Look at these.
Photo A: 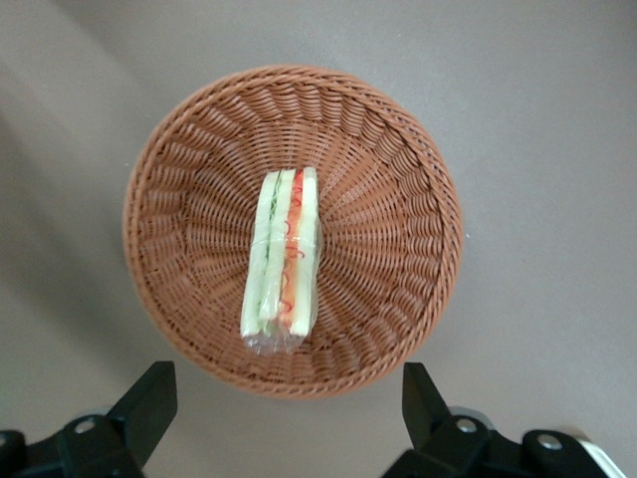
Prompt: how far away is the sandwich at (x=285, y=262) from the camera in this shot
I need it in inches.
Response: 11.5 in

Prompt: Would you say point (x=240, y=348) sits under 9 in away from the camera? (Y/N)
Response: N

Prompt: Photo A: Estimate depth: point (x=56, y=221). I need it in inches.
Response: 15.6 in

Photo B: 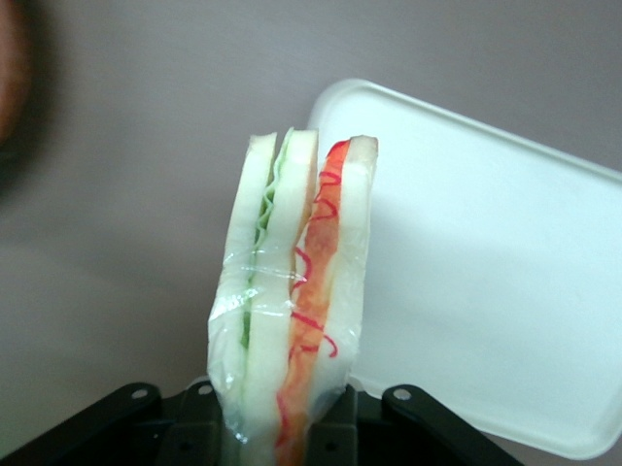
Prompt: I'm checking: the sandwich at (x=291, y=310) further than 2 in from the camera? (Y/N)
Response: Y

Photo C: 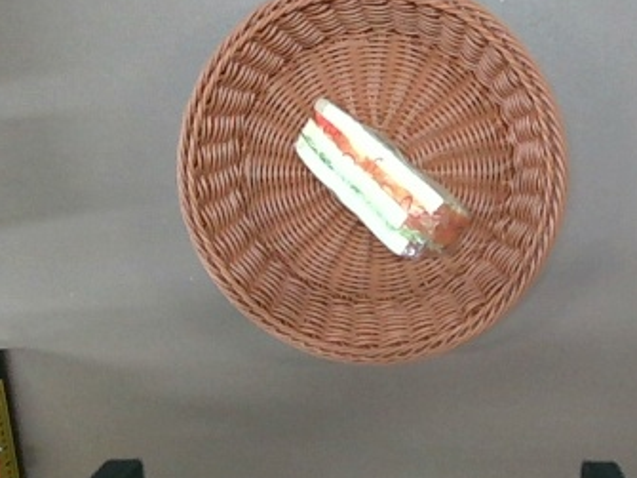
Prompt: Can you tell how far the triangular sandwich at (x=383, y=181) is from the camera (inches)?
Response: 20.0 in

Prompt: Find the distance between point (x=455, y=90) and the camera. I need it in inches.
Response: 22.7 in

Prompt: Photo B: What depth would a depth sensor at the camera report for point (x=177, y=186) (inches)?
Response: 12.9 in

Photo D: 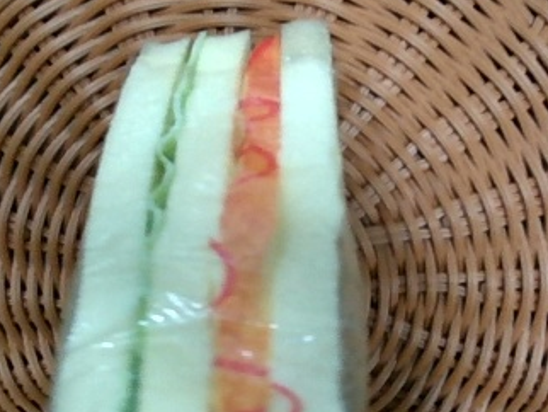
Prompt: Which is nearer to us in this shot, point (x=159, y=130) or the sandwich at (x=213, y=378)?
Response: the sandwich at (x=213, y=378)

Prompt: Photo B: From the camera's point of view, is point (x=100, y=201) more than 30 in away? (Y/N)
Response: N

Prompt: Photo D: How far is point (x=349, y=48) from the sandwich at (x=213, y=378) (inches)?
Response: 4.1 in

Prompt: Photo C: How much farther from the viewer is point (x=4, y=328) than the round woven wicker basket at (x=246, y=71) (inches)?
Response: 3.9 in

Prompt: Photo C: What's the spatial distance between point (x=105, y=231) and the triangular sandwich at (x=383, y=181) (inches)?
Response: 10.3 in

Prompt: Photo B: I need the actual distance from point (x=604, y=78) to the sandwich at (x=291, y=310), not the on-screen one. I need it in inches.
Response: 13.3 in

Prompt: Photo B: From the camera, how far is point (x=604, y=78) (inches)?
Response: 11.7 in

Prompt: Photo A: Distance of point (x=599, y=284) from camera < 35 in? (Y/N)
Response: Y

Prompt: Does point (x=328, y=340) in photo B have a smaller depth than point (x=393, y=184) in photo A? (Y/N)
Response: Y

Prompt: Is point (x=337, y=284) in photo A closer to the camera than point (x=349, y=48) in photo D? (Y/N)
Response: N

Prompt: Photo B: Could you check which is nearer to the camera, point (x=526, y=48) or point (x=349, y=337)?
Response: point (x=349, y=337)

